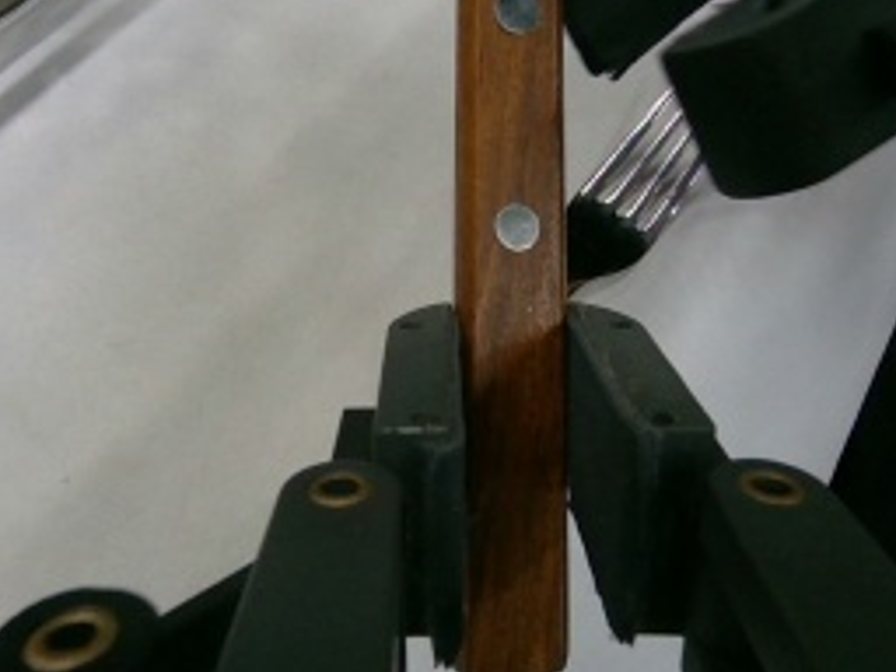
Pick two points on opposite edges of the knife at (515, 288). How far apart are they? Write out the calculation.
Real size ~ 1.3 cm
Opposite edges: (456, 288), (565, 288)
Size in pixels = 565 - 456 = 109 px
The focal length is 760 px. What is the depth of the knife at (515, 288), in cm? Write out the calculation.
Depth = focal length * real size / size in pixels = 760 * 1.3 / 109 = 9.1 cm
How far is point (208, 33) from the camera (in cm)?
21.4
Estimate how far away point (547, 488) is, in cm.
8.8
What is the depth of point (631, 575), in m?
0.068
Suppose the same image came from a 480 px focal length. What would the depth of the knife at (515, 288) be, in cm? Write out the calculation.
Depth = focal length * real size / size in pixels = 480 * 1.3 / 109 = 5.7 cm
